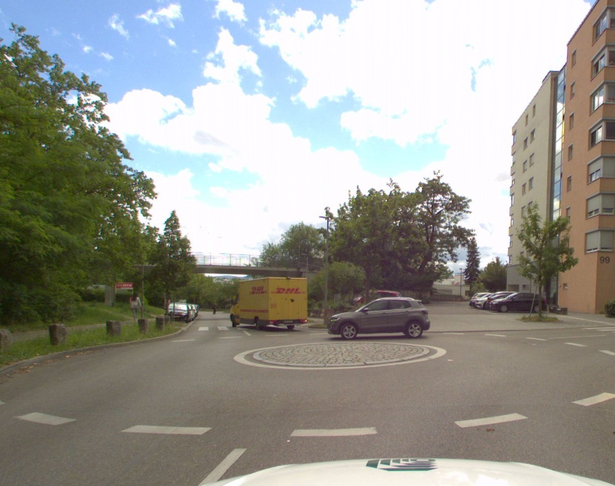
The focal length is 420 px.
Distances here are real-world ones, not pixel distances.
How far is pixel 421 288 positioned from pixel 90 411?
45.1m

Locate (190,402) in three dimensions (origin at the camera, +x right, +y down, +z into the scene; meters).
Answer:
(-1.67, 2.35, 6.54)

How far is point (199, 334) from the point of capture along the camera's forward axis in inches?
797

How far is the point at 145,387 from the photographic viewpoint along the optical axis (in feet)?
26.1

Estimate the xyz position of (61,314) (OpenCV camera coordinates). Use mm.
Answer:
(-11457, 3555, 23044)

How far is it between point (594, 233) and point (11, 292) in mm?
35113

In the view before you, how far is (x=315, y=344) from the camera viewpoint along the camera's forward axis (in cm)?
1409

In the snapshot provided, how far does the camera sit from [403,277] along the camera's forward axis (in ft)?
162

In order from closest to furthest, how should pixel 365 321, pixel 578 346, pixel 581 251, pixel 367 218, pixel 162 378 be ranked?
pixel 162 378 < pixel 578 346 < pixel 365 321 < pixel 367 218 < pixel 581 251

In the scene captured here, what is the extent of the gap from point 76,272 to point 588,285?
34.0 metres

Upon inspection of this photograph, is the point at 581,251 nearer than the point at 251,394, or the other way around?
the point at 251,394

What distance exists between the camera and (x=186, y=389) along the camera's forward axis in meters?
7.53

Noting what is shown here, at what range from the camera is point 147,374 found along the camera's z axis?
944cm

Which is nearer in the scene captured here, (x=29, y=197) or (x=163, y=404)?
(x=163, y=404)

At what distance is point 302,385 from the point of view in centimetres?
735

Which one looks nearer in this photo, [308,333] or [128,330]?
[128,330]

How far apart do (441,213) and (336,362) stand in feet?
161

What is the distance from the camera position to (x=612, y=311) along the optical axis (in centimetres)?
2236

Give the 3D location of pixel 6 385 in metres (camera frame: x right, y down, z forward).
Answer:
(-5.34, 2.63, 8.79)

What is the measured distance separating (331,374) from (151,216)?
2549 cm

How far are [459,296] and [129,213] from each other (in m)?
45.9

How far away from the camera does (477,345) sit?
1236cm

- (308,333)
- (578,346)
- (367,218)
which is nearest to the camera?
(578,346)
